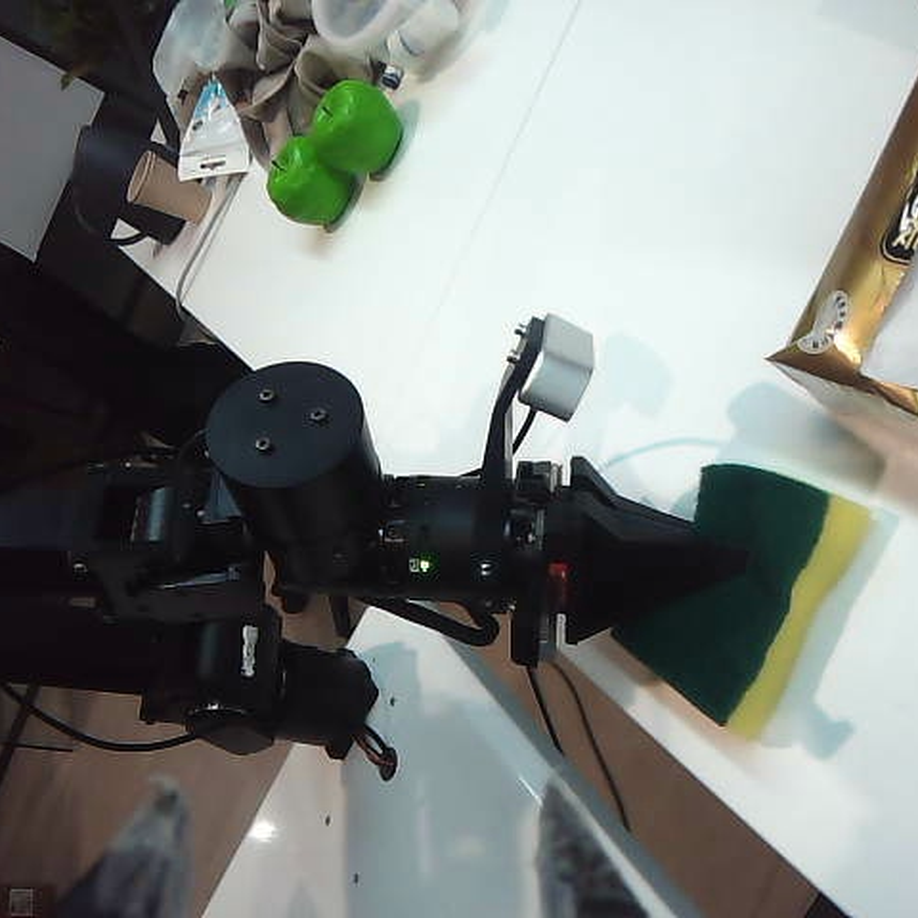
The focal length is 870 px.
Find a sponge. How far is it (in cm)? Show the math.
Location: (727, 641)
Opposite edges: (681, 694), (798, 483)
Size in the image = sqrt((798 - 681)**2 + (694 - 483)**2) = 241 px
True size ~ 10.0 cm
Distance from the camera = focal length * true size / size in the image = 870 * 10.0 / 241 = 36.1 cm
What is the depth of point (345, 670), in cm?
57.5
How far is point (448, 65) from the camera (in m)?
0.78
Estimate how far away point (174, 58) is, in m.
1.38
